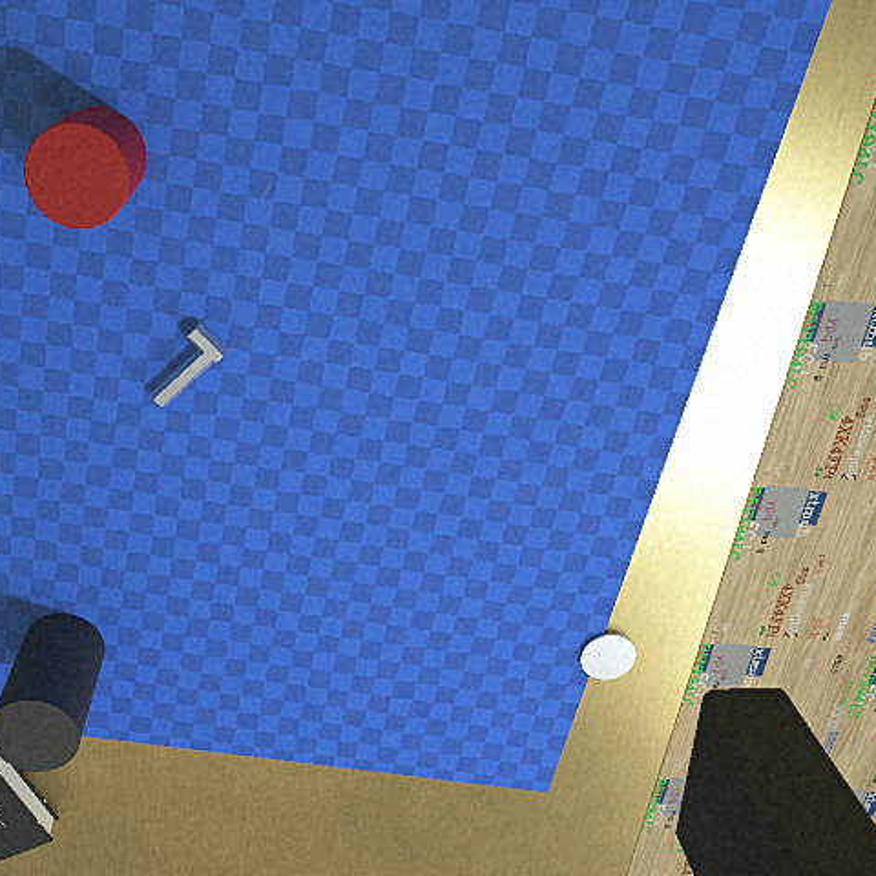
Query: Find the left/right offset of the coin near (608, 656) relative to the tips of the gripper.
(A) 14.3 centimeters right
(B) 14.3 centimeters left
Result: (A) 14.3 centimeters right
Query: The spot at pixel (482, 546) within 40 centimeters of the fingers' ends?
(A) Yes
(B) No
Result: (A) Yes
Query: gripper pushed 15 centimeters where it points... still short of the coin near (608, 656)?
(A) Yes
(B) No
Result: (A) Yes
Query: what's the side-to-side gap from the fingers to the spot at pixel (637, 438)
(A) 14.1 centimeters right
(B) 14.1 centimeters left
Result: (A) 14.1 centimeters right
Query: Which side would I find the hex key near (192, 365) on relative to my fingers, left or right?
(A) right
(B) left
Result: (B) left
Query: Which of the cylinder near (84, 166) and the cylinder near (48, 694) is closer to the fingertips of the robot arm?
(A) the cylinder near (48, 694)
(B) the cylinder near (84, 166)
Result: (B) the cylinder near (84, 166)
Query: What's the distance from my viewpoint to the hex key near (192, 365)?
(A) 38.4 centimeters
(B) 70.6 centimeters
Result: (A) 38.4 centimeters
